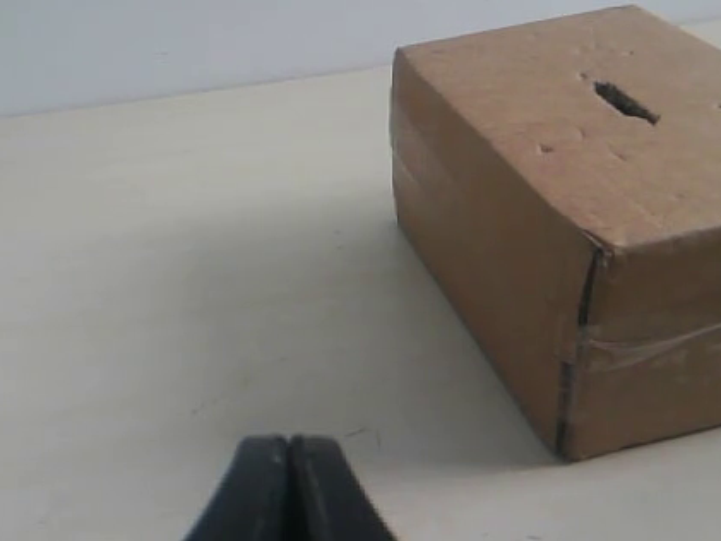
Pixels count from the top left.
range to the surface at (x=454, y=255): 40 centimetres
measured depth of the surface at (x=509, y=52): 42 centimetres
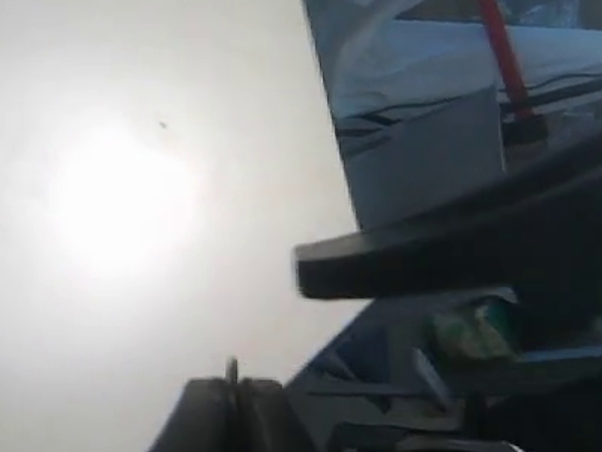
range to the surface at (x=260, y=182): 68 centimetres
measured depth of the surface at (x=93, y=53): 47 centimetres
